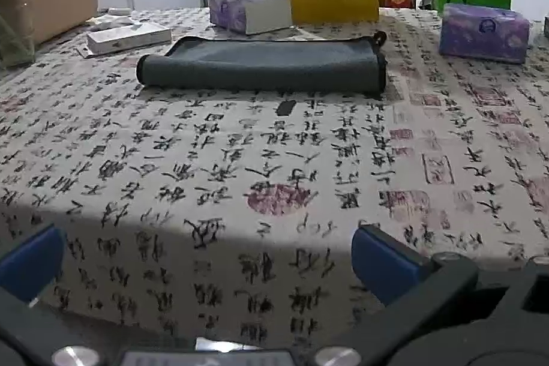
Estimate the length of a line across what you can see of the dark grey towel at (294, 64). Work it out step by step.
Real size ≈ 29.1 cm
Endpoints: (136, 68), (385, 63)
Apparent size = √((385 − 136)² + (68 − 63)²) = 249 px
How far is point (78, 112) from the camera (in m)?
0.502
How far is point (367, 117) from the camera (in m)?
0.419
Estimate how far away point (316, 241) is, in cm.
26.5
